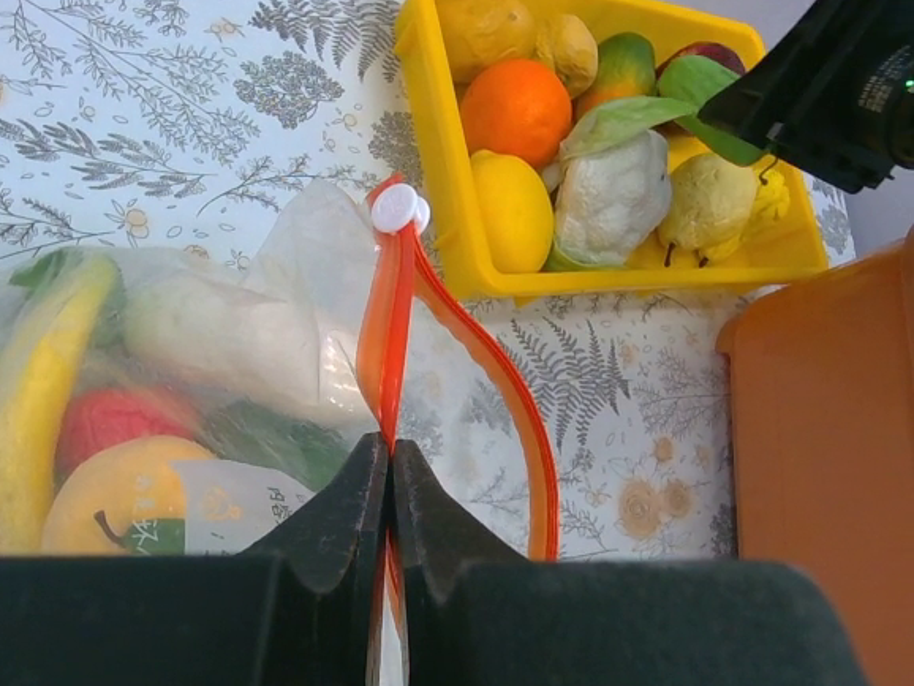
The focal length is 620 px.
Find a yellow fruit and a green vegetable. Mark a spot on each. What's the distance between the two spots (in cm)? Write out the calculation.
Yellow fruit: pixel (514, 204), depth ≈ 38.9 cm
Green vegetable: pixel (620, 119), depth ≈ 37.6 cm
Offset across the image ≈ 8.0 cm
Depth offset = 38.9 − 37.6 = 1.3 cm
Distance = √(offset across the image² + depth offset²) = √(8.0² + 1.3²) = 8.1 cm
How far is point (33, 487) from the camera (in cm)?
24.1
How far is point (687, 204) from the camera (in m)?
0.483
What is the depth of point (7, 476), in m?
0.241
